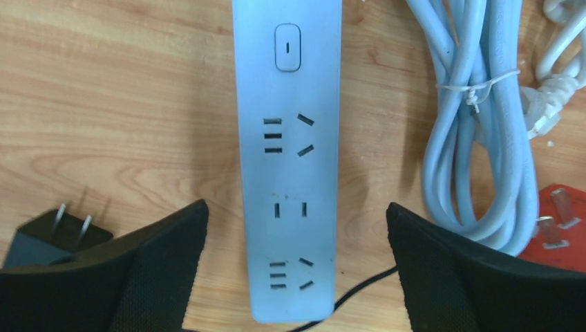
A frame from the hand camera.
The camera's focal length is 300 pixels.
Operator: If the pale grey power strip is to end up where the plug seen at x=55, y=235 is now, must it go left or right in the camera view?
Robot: left
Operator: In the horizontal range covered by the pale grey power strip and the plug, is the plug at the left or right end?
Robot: left
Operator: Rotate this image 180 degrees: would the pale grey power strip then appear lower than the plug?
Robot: yes
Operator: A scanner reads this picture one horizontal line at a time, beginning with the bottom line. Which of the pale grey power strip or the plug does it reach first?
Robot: the plug
